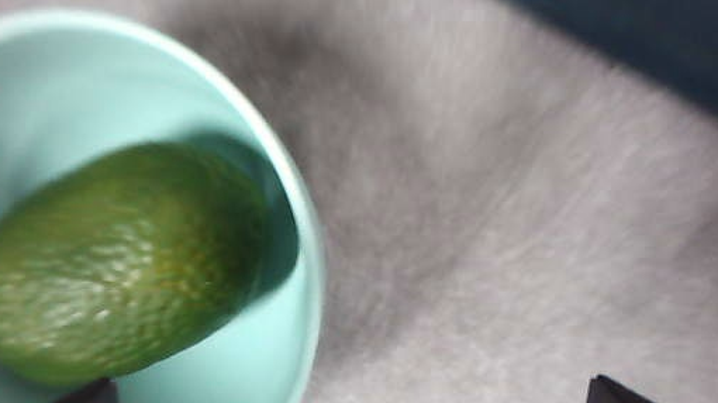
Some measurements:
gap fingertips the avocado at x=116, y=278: 5.8 cm
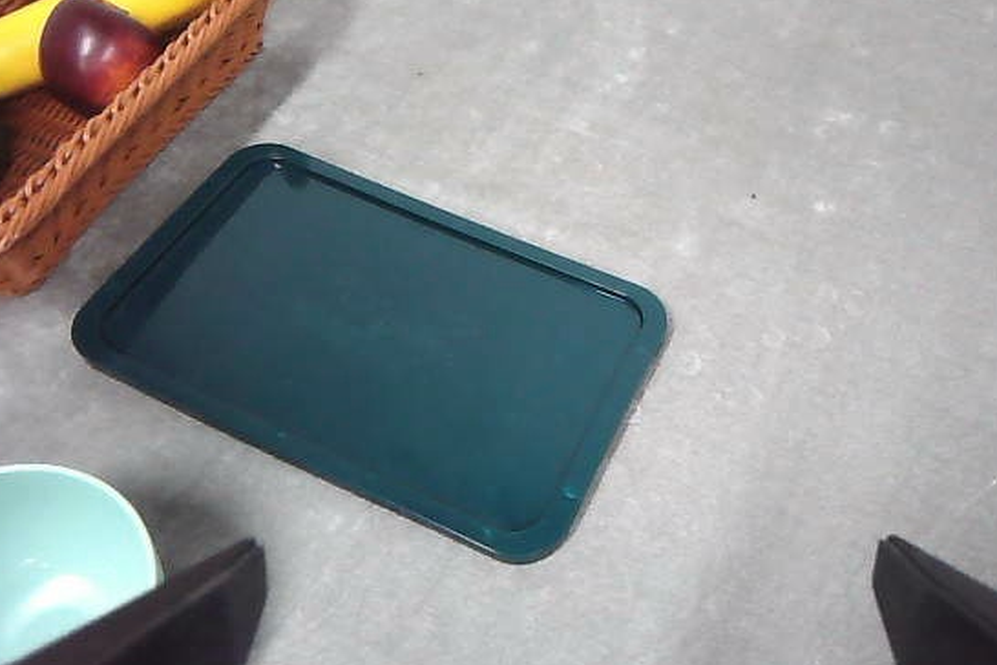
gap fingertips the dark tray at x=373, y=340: 31.3 cm
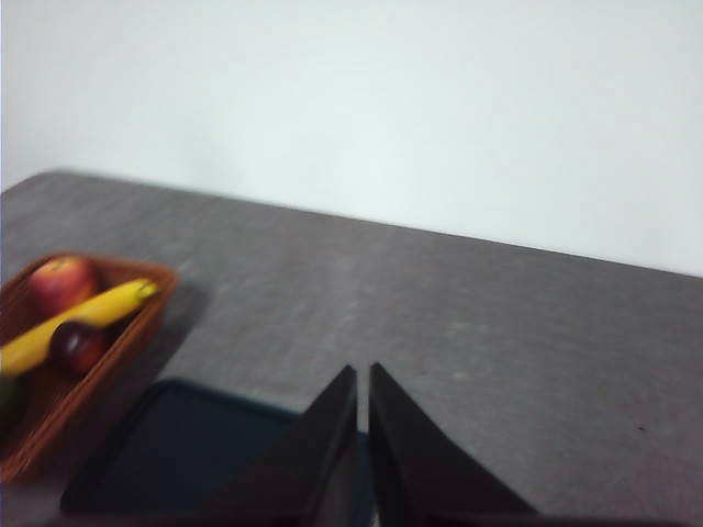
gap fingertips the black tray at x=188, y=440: 43.3 cm
